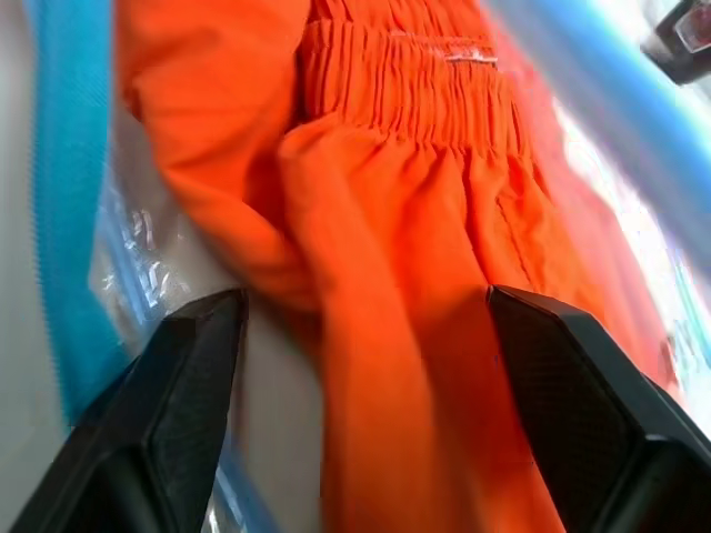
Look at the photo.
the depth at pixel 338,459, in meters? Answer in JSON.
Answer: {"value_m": 0.075}
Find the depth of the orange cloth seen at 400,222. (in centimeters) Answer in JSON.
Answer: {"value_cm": 10.7}
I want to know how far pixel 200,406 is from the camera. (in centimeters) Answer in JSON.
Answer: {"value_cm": 7.1}
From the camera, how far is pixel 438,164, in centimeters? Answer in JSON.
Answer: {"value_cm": 11.8}
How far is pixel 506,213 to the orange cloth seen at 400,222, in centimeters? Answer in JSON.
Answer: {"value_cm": 3.6}
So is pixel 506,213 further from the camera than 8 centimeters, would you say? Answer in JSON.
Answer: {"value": true}
